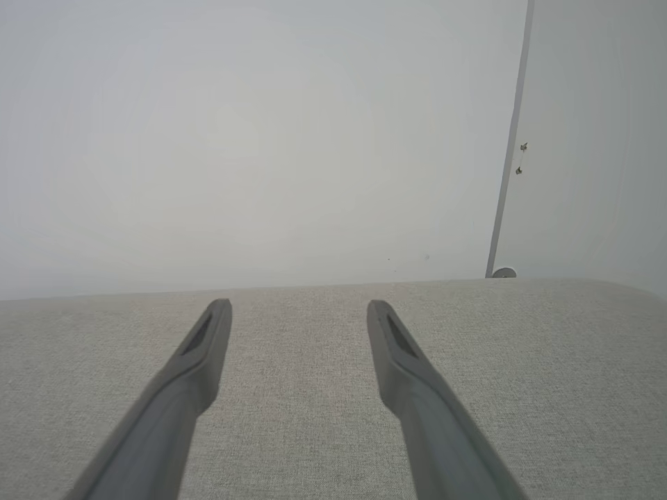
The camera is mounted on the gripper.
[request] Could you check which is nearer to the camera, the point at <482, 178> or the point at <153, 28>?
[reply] point at <153, 28>
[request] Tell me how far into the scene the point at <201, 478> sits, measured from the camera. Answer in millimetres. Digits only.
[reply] 205
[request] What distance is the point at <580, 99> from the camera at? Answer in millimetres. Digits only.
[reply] 502
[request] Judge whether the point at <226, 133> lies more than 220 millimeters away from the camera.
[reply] Yes.
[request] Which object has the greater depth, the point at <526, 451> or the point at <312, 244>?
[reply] point at <312, 244>
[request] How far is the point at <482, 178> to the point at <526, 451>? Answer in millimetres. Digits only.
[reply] 404
